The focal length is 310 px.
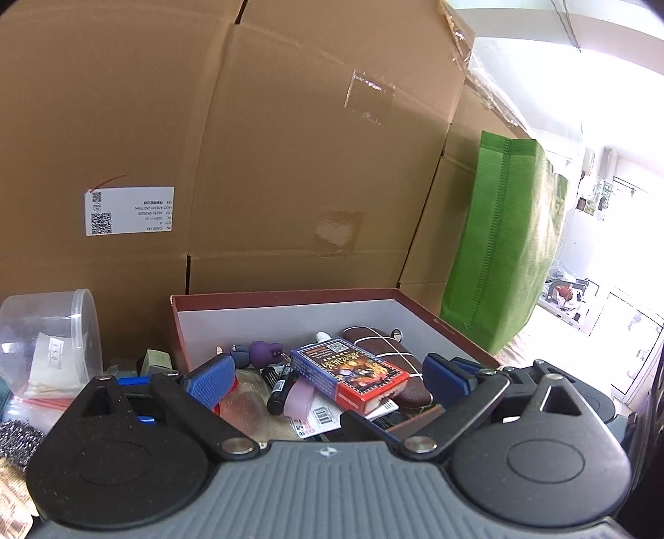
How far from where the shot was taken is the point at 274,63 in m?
0.21

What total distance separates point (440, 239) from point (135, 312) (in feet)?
1.50

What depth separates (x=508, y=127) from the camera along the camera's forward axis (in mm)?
485

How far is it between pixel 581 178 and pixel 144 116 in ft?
6.53

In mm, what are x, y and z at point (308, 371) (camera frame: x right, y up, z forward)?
(-16, -75, 251)

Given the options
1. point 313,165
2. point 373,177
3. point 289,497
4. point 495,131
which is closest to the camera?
point 289,497

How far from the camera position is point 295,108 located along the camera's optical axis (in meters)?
0.25

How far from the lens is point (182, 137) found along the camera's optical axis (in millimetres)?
208

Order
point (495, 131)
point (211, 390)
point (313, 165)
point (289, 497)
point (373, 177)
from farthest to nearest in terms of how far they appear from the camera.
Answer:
point (495, 131) → point (373, 177) → point (313, 165) → point (211, 390) → point (289, 497)

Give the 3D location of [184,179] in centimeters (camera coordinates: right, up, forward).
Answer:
(-11.8, 8.5, 22.8)

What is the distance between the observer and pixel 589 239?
4.063 feet

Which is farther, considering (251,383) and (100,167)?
(251,383)

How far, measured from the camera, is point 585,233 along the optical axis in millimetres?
1250

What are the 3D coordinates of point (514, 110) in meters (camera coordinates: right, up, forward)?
(0.382, 0.349, 0.472)

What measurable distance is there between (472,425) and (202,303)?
254 mm

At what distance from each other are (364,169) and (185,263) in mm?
218

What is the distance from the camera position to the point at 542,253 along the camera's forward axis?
0.44 meters

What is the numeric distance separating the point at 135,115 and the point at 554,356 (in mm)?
824

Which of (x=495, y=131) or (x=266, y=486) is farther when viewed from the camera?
(x=495, y=131)

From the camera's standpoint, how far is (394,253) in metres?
0.45

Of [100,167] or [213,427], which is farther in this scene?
[100,167]

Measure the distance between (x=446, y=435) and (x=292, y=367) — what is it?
0.22 meters

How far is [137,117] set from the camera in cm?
17.8
